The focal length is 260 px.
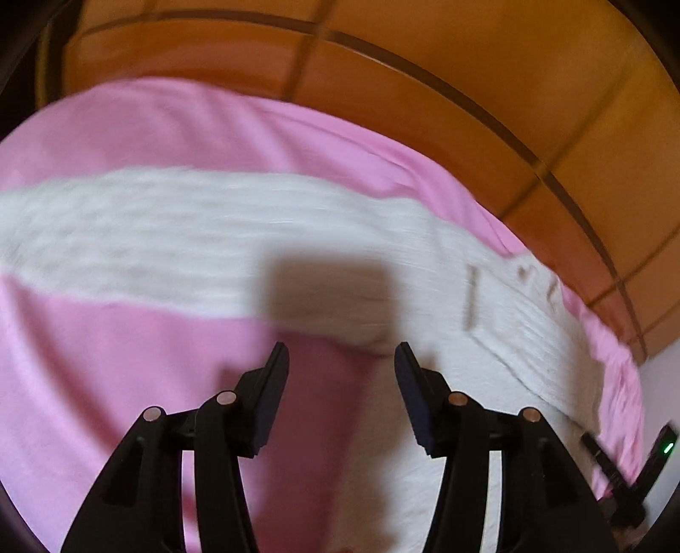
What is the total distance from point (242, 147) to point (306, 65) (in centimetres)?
17.8

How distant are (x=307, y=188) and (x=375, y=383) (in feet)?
0.550

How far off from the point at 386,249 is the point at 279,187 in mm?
106

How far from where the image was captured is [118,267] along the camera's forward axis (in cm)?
13.9

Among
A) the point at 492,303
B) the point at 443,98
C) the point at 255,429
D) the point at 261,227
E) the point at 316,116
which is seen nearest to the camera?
the point at 255,429

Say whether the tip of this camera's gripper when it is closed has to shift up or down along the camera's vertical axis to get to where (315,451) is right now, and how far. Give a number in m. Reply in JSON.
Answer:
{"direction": "down", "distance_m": 0.064}

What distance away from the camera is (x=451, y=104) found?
0.894ft

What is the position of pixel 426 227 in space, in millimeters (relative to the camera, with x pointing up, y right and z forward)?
(54, 79, 227)

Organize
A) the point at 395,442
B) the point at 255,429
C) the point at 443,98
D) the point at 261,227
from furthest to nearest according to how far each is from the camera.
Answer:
the point at 443,98 > the point at 261,227 > the point at 395,442 > the point at 255,429

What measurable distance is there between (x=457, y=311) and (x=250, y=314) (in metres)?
0.160

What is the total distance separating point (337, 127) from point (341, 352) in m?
0.307

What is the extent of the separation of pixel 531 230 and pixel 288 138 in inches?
16.45

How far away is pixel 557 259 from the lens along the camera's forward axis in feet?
1.269

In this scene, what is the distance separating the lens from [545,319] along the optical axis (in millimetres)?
256

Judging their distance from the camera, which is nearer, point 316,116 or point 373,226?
point 373,226

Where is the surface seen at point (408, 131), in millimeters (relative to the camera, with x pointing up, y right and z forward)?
(224, 98, 322)

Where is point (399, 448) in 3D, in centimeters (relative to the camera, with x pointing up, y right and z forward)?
(-10.2, 3.8, 14.2)

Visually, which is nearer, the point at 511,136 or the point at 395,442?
the point at 395,442

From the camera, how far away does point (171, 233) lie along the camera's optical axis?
6.33 inches

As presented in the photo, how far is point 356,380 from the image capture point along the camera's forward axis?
16.5cm

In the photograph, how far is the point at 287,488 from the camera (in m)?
0.119

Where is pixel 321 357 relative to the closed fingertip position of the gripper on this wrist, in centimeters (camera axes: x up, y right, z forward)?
(-1.1, -1.2, 3.8)

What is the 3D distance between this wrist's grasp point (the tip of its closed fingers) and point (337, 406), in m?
0.047

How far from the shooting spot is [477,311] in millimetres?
210

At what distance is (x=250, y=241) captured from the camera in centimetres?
17.6

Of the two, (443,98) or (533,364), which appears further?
(443,98)

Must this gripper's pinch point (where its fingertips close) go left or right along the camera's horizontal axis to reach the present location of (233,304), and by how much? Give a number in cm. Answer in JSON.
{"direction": "left", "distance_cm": 6.7}
